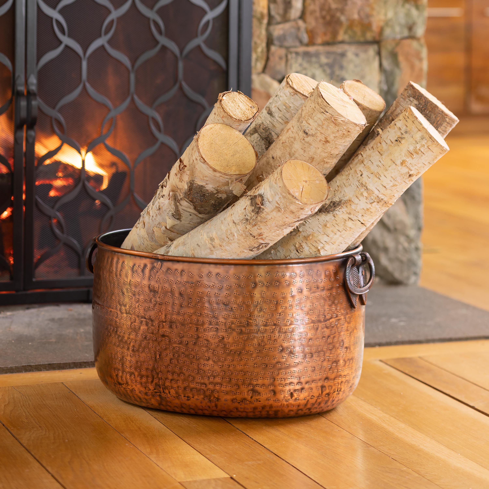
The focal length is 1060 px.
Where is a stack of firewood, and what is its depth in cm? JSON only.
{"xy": [293, 170], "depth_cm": 160.0}
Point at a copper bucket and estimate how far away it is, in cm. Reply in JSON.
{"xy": [229, 331], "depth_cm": 166.3}
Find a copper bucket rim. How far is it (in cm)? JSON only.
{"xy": [218, 260], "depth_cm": 165.5}
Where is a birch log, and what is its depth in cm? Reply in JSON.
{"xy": [366, 188], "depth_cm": 169.8}
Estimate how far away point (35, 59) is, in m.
2.26
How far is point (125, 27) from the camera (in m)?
2.35
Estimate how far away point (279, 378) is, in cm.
168.6
